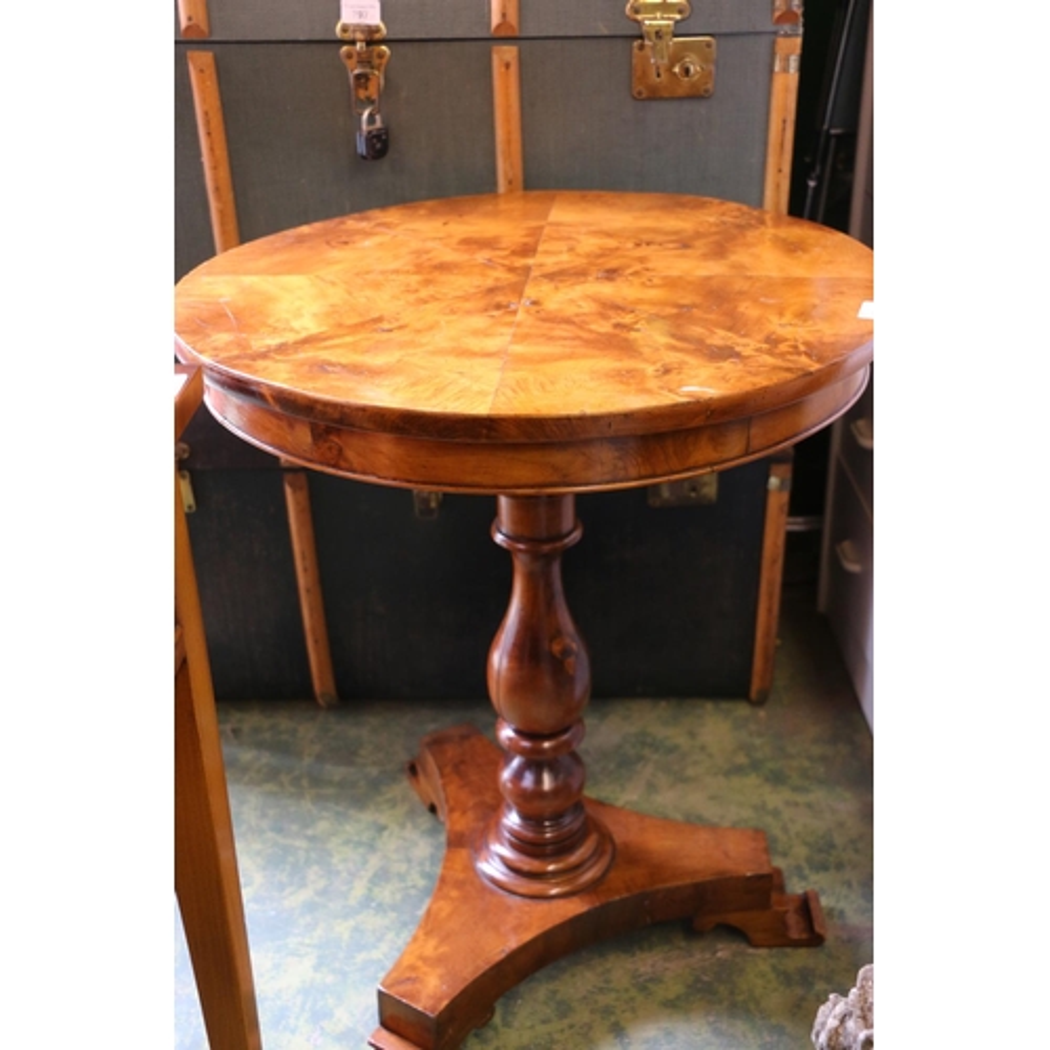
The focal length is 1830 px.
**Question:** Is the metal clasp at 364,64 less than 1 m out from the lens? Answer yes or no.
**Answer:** no

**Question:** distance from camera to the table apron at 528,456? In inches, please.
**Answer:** approx. 60.0 in

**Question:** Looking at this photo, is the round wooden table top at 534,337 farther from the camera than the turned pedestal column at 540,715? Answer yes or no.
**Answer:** no

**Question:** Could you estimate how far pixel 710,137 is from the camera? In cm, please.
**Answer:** approx. 215.4 cm

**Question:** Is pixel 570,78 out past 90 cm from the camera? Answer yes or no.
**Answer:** yes

